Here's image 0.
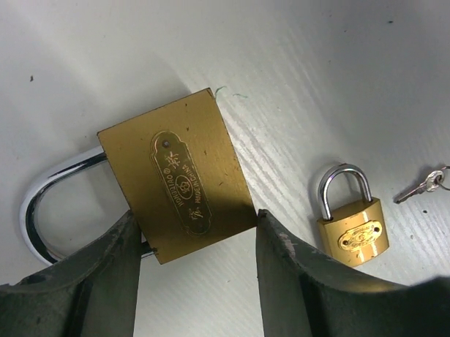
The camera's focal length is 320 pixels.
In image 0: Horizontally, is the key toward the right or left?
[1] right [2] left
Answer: [1] right
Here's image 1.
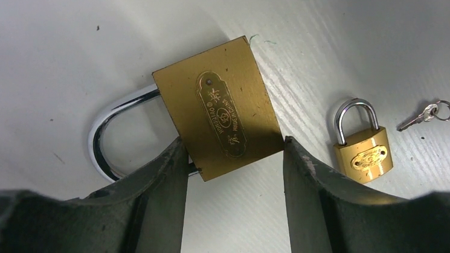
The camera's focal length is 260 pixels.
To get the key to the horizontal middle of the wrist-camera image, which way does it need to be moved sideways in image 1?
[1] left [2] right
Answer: [1] left
